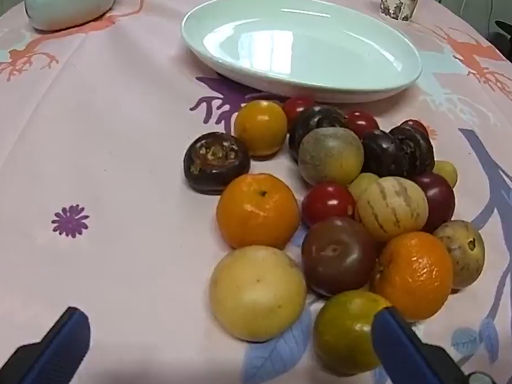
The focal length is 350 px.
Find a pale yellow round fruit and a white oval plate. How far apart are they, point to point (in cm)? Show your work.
Pale yellow round fruit: pixel (258, 290), depth: about 14.7 cm
White oval plate: pixel (271, 42), depth: about 35.3 cm
Offset across the image: about 22.6 cm
Depth offset = 35.3 - 14.7 = 20.6 cm
Straight-line distance = sqrt(offset across the image^2 + depth offset^2) = sqrt(22.6^2 + 20.6^2) = 30.6 cm
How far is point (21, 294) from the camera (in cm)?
16.8
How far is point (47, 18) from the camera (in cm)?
37.6
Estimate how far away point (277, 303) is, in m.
0.15
